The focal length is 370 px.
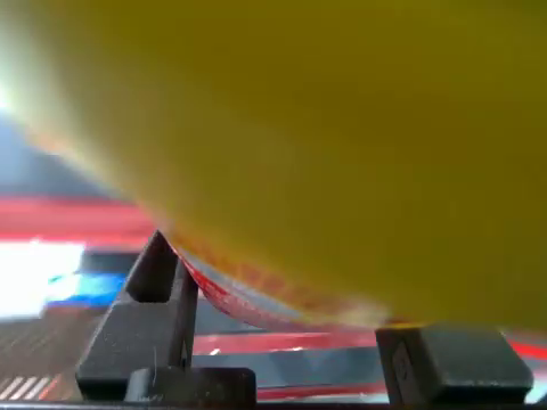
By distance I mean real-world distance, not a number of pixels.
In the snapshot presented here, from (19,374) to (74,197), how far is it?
6.23 inches

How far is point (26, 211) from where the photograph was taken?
26.8cm

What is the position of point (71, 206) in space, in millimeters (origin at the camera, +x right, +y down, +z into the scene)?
(-155, 1, 274)

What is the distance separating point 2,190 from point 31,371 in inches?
6.02

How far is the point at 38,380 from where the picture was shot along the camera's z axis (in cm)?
29.9

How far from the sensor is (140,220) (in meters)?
0.300

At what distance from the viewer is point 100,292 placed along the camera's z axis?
52.3 centimetres

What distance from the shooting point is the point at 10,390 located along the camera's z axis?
30.0 centimetres

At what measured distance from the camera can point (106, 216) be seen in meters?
0.286

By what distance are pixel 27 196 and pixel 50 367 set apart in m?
0.144

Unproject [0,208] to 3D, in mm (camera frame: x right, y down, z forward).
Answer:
(-205, 3, 262)

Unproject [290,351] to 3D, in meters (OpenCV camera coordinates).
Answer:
(0.029, 0.268, 0.680)

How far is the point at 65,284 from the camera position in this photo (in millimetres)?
517

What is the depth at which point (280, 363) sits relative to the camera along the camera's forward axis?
0.680 m

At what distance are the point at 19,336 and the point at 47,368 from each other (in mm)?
42

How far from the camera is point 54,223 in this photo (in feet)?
0.914
